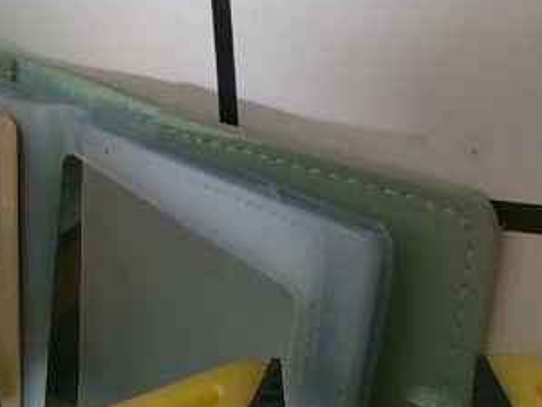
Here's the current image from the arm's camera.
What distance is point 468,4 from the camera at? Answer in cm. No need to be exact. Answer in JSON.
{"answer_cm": 9}
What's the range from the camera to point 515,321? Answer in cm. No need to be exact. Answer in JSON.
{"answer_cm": 9}
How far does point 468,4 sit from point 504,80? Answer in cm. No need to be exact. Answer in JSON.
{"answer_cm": 1}
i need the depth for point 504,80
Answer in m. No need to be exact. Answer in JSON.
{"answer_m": 0.09}
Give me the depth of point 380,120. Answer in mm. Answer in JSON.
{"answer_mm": 100}
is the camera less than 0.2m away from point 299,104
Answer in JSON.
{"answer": true}
